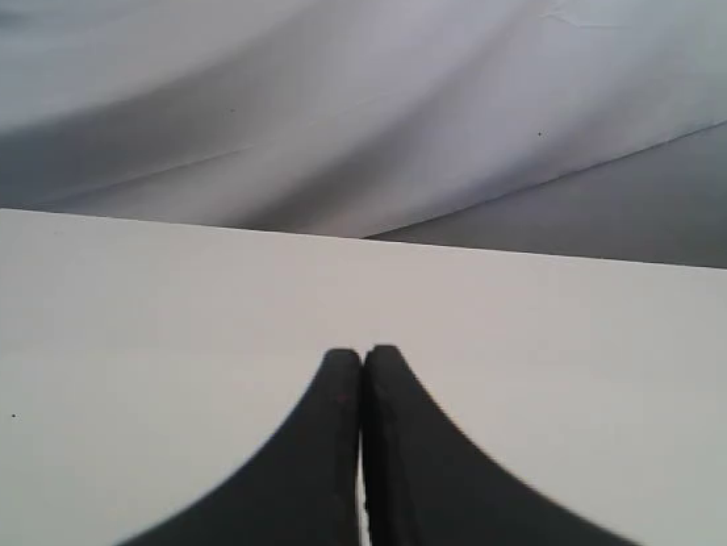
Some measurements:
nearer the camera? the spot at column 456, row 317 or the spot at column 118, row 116 the spot at column 456, row 317
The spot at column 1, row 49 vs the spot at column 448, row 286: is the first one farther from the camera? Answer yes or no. yes
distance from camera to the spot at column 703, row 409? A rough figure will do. 47 centimetres
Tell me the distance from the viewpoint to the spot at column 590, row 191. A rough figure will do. 95 centimetres
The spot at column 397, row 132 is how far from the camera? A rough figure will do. 91 centimetres
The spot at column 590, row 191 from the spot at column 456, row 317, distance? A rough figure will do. 48 centimetres
